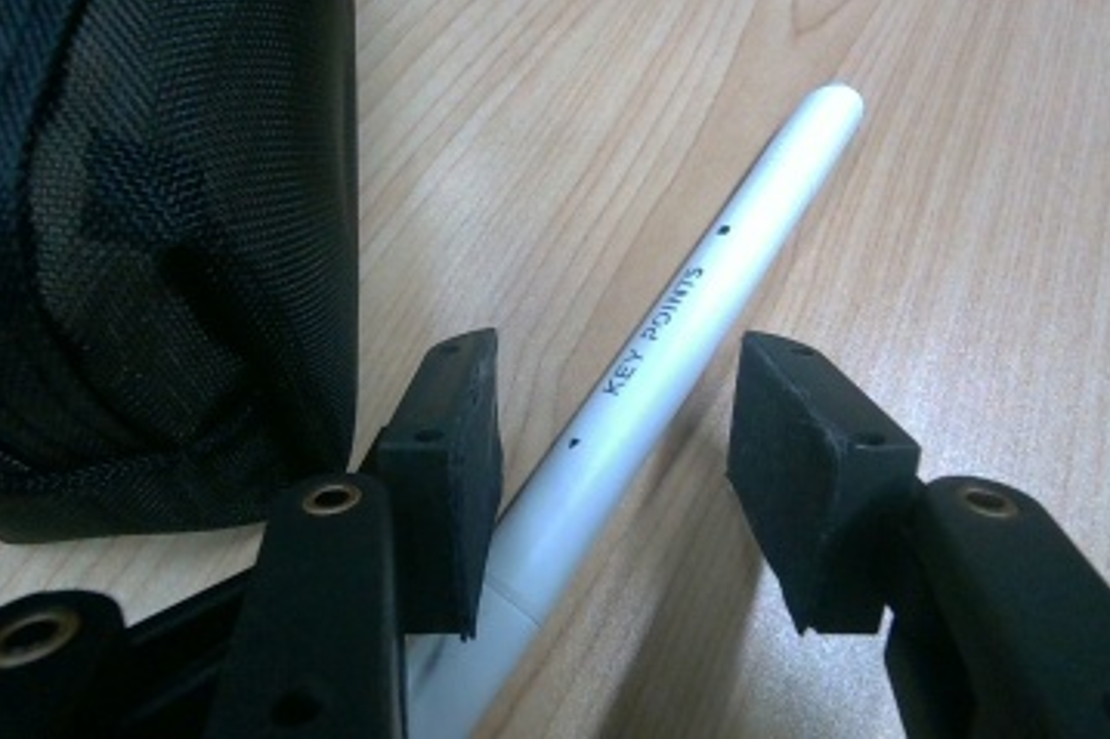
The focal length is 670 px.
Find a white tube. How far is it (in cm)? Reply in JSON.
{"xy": [567, 499], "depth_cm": 9.8}
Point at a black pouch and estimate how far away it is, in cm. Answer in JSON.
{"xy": [131, 125], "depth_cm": 5.7}
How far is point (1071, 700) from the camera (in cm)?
4.5
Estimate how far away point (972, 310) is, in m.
0.121
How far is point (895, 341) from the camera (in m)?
0.118
